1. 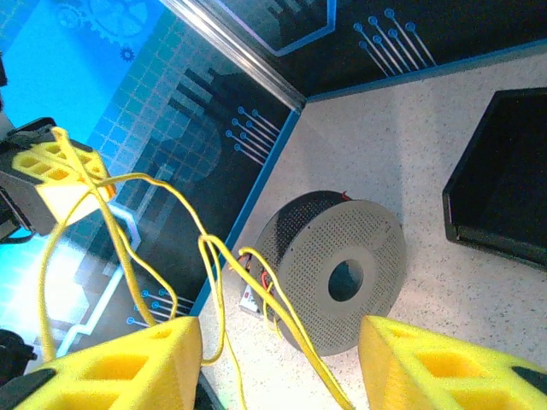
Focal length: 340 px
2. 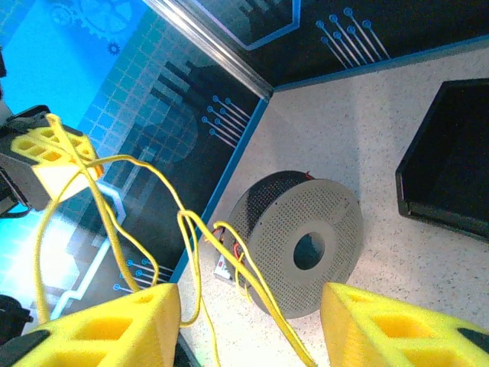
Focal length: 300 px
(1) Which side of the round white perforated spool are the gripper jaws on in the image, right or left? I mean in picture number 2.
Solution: Left.
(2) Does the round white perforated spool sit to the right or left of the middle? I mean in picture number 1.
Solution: Right.
